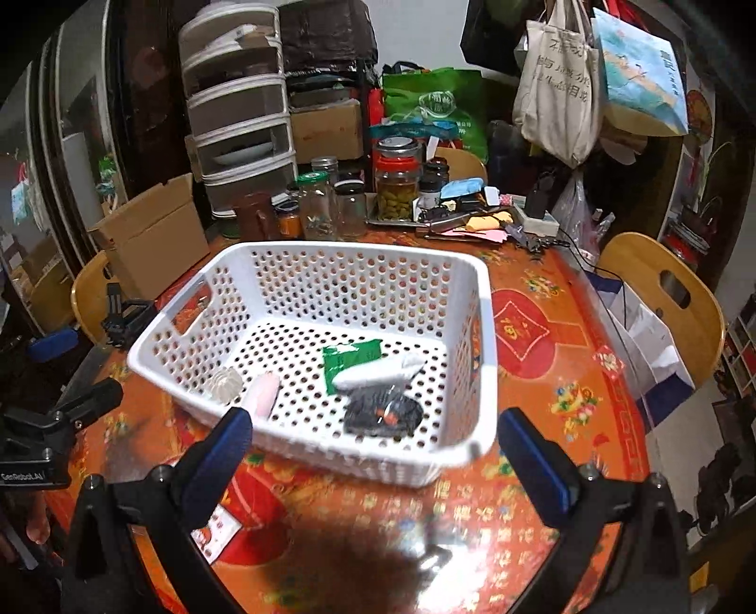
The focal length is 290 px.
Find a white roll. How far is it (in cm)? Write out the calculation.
Location: (378, 371)
Endpoints: (332, 383), (424, 365)
Size in the image = √((424 - 332)² + (383 - 365)²) = 94 px
Actual size ≈ 9.3 cm
Distance from the camera = focal length × actual size / size in the image = 290 × 9.3 / 94 = 28.7 cm
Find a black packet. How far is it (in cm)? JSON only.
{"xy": [380, 413], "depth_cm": 24.6}
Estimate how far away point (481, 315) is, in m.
0.211
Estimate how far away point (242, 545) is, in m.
0.190
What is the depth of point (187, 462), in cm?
6.7
